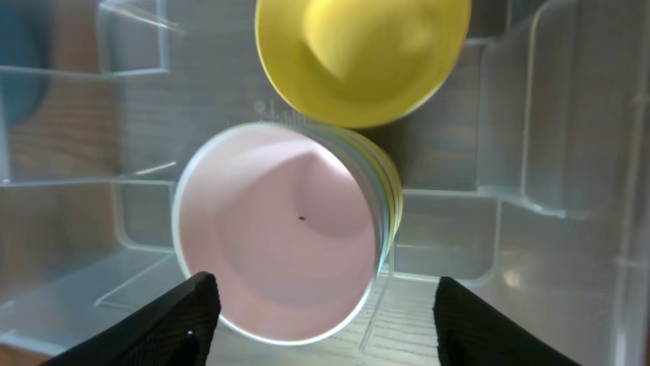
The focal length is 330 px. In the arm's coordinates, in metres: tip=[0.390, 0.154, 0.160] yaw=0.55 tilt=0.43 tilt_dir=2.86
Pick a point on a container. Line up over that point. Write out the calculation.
Container: at (551, 259)
Where the gripper would land: (388, 203)
Error right in the picture: about 0.114 m
Error up in the picture: about -0.032 m
Picture right, in the arm's axes = (cos(yaw), sin(yaw)) = (cos(0.55), sin(0.55)) = (0.853, 0.523)
Picture up, in the arm's axes = (-sin(yaw), cos(yaw)) = (-0.523, 0.853)
Move = error right * picture right + error up * picture up = 0.114 * (0.853, 0.523) + (-0.032) * (-0.523, 0.853) = (0.114, 0.032) m
Goal = tip + move = (0.390, 0.154) + (0.114, 0.032) = (0.504, 0.186) m
Length of the move = sqrt(0.114^2 + 0.032^2) = 0.118 m
Already lined up (within 0.02 m)? 0.118 >= 0.02, so no
